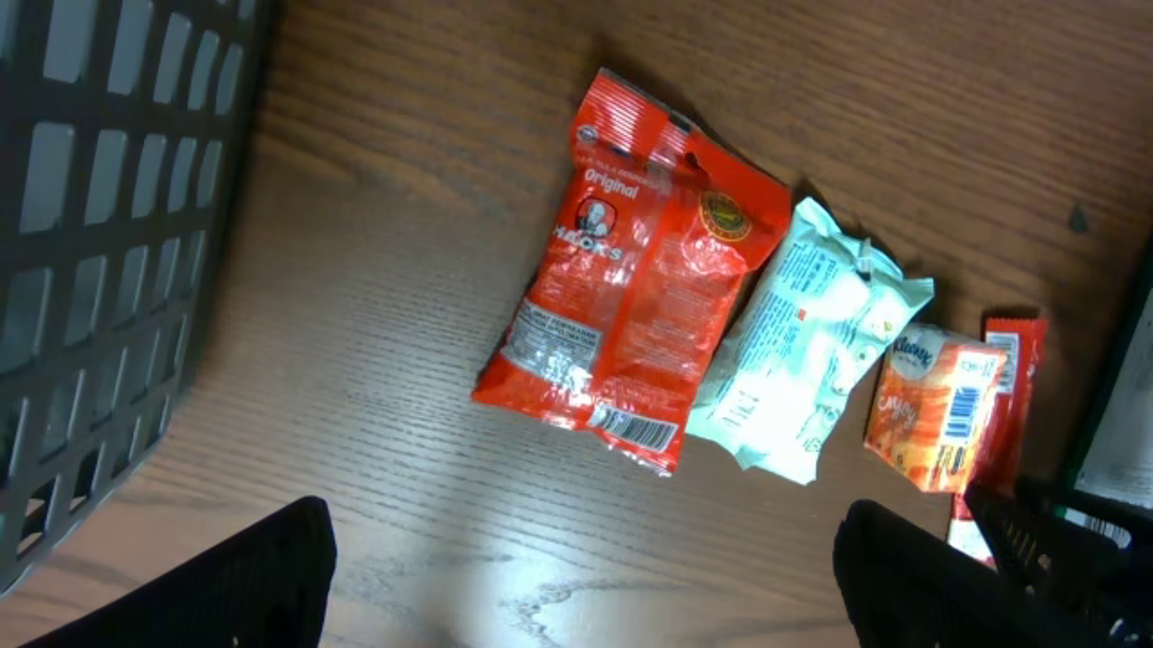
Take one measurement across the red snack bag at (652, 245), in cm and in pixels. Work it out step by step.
Physical size ≈ 15.1 cm
Edge pixels: (581, 430), (697, 129)
Size in the image = sqrt((697 - 581)^2 + (430 - 129)^2) = 323 px
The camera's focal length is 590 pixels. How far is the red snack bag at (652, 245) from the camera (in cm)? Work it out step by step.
Distance = focal length * physical size / size in the image = 590 * 15.1 / 323 = 27.6 cm
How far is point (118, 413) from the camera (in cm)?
20.9
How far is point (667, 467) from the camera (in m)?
0.30
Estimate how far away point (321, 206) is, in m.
0.28
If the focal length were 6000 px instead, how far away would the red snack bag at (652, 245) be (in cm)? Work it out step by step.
Distance = focal length * physical size / size in the image = 6000 * 15.1 / 323 = 280.5 cm
